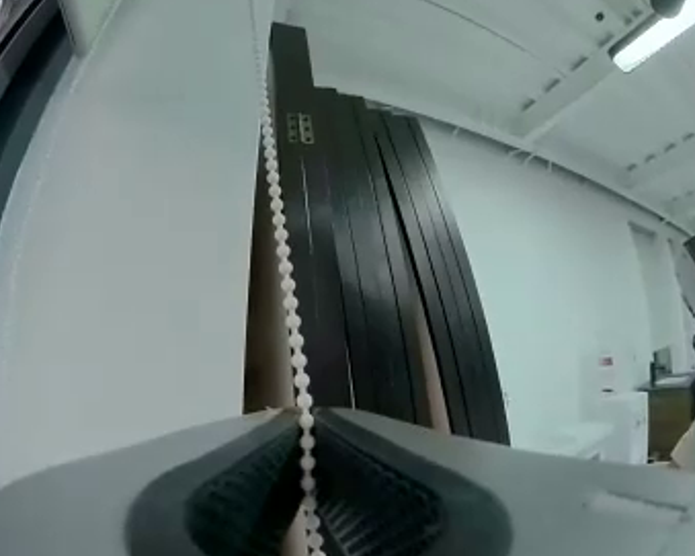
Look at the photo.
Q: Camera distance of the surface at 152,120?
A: 25.7 centimeters.
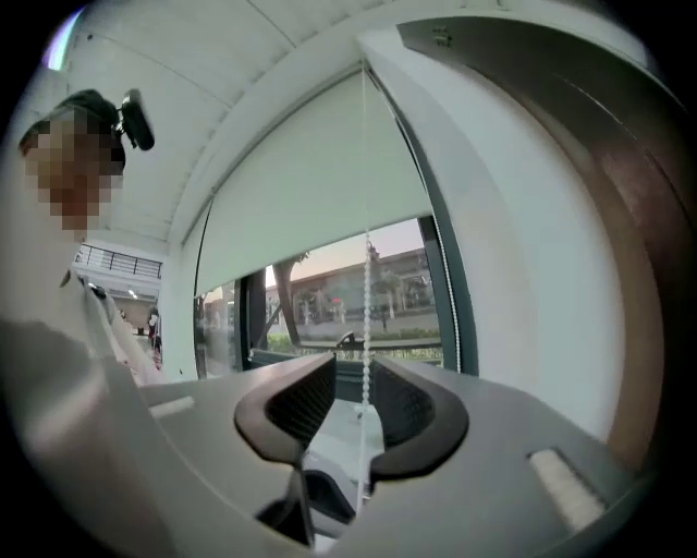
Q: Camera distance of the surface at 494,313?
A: 25.1 centimeters.
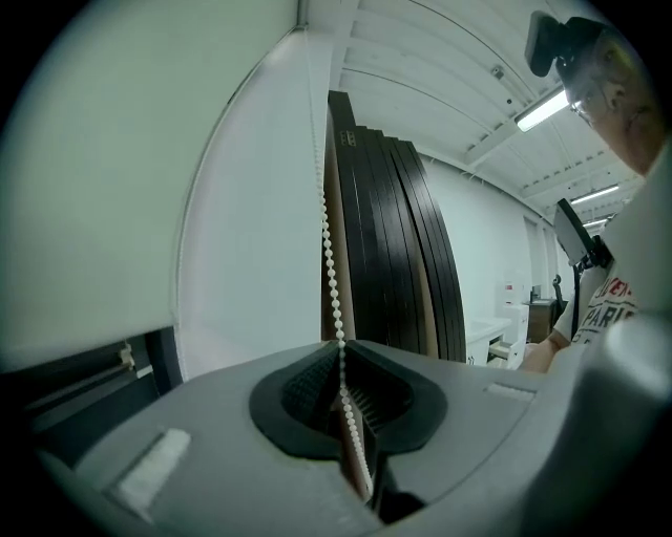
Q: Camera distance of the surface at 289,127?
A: 25.3 centimeters.
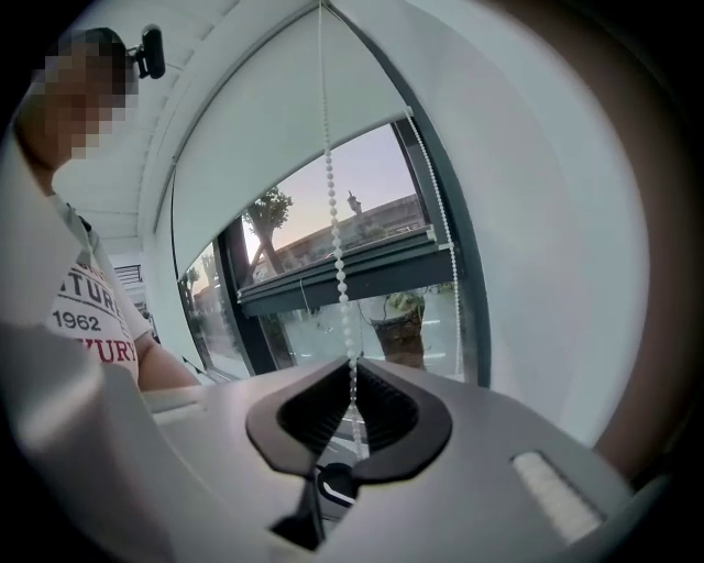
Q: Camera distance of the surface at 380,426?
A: 7.5 centimeters.
